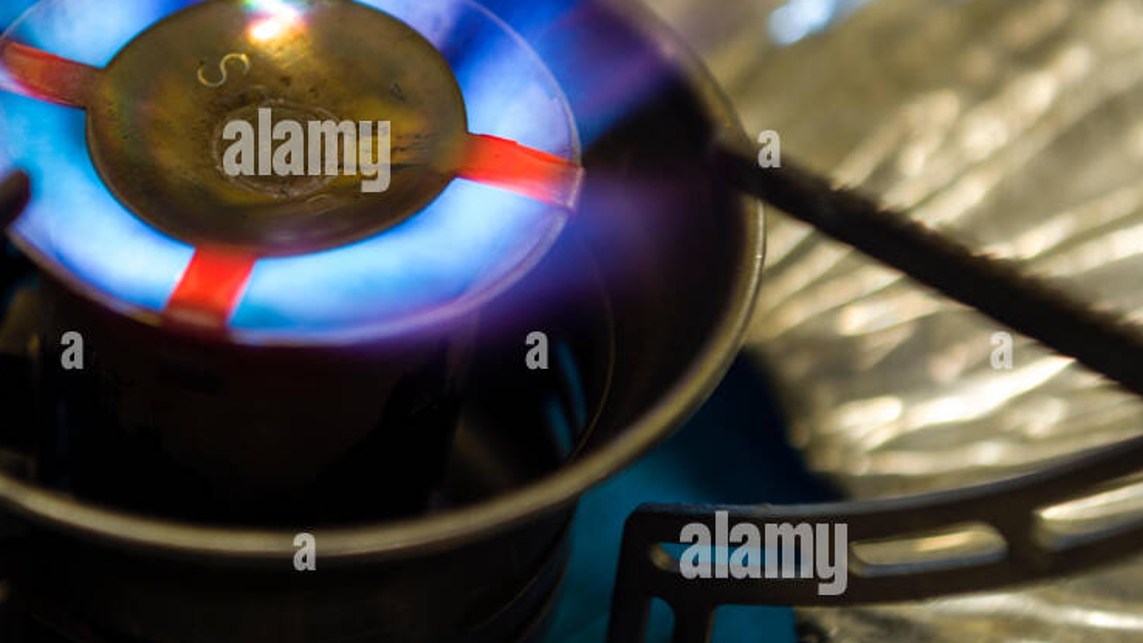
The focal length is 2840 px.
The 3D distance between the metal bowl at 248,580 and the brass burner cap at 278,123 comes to 31 millimeters.
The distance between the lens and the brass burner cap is 191 millimeters.
